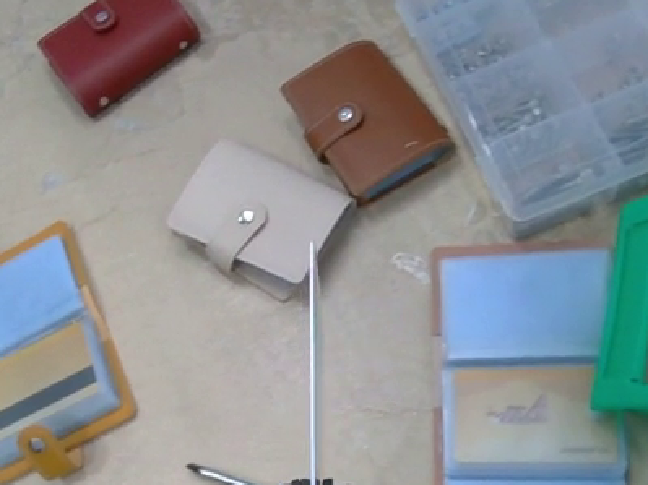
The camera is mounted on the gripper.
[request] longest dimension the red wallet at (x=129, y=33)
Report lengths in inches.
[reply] Estimated 4.1 in.
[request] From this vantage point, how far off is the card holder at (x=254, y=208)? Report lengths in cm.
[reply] That's 44.8 cm.
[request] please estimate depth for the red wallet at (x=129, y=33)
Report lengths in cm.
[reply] Looks like 52.0 cm.
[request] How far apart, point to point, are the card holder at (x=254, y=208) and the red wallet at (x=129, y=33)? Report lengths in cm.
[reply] Straight line: 19.1 cm.
